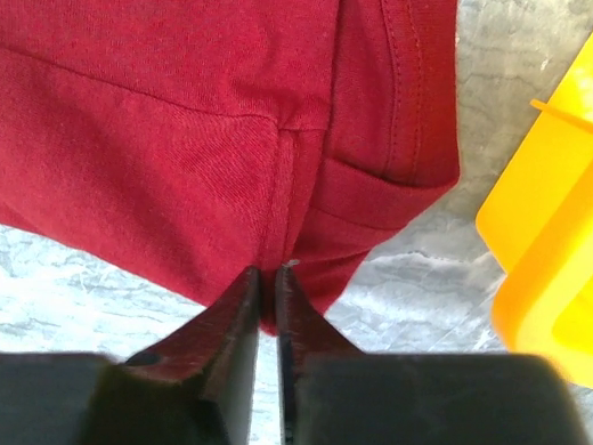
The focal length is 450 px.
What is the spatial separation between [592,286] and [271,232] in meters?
0.12

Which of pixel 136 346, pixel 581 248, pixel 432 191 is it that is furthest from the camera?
pixel 136 346

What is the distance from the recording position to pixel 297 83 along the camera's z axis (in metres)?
0.14

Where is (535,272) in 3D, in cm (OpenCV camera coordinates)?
(6.0, 1.2, 11.3)

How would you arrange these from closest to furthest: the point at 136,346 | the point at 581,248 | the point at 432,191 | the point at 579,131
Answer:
the point at 581,248, the point at 579,131, the point at 432,191, the point at 136,346

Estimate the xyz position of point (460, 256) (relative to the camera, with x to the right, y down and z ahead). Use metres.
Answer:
(0.066, 0.014, 0.182)

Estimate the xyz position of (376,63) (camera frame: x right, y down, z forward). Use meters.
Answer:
(0.024, -0.048, 0.136)

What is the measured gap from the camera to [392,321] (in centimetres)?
19.6

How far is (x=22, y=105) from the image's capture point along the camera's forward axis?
5.16 inches

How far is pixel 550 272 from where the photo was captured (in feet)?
0.36

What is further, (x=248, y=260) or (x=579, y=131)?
(x=248, y=260)

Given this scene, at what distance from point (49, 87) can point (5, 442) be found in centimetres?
13.0

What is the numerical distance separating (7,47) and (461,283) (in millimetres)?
183

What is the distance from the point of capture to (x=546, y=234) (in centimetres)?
11.3

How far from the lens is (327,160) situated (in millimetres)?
148

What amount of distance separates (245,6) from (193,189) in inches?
2.29

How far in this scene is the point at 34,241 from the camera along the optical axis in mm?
167

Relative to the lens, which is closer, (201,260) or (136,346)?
(201,260)

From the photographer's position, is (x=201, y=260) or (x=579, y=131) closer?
(x=579, y=131)

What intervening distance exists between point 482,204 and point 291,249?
0.252 ft

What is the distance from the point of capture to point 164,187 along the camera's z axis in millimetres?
147

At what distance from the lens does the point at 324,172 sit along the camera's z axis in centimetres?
15.0

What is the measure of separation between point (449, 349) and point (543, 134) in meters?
0.11
